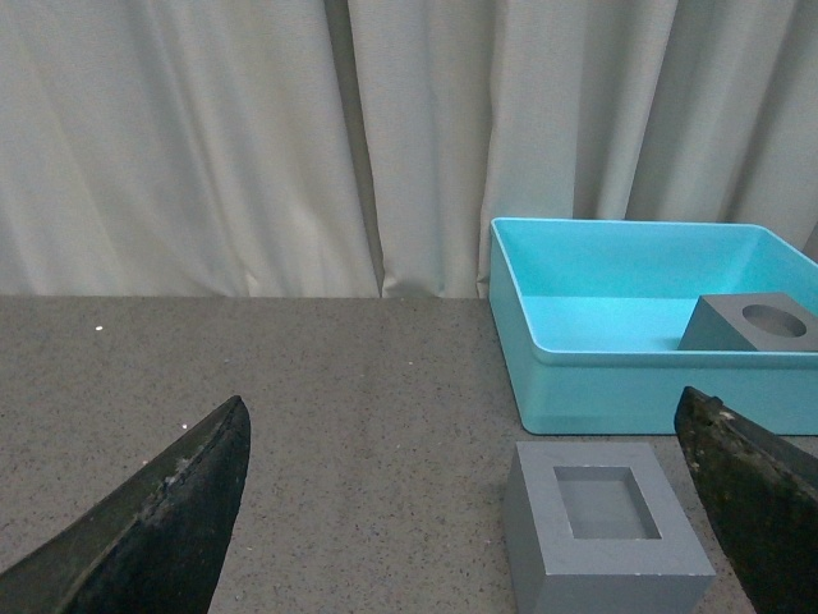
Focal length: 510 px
**Need the left-right offset of the square-recess cube at pixel (601, 537) wrt the fingertips.**
Looks like 10.2 cm right.

**Let me know the depth of the square-recess cube at pixel (601, 537).**
Somewhere near 29.4 cm.

**To aim straight at the square-recess cube at pixel (601, 537), how far up or down in the tool frame should the gripper travel?**
I'd say 19.2 cm down.

